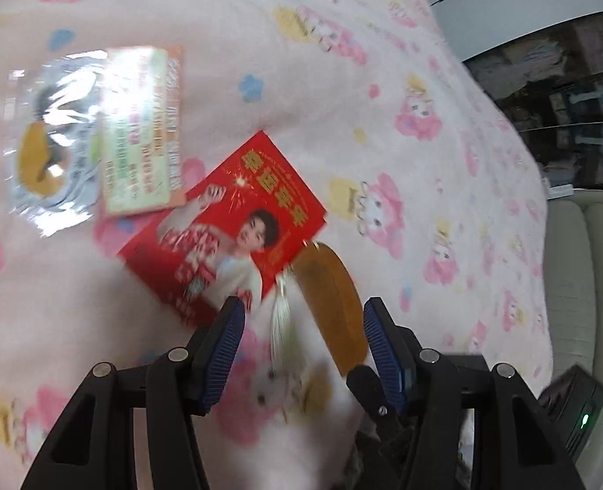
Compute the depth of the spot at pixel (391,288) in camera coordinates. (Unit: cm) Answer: Depth: 26.1 cm.
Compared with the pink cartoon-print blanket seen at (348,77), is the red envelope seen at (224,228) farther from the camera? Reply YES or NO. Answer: NO
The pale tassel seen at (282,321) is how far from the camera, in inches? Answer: Estimated at 7.5 in.
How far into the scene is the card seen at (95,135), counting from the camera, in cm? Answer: Estimated at 11.3 cm.
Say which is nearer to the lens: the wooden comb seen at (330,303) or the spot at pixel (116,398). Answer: Going with the spot at pixel (116,398).
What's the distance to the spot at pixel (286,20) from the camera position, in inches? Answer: It's about 6.4 in away.
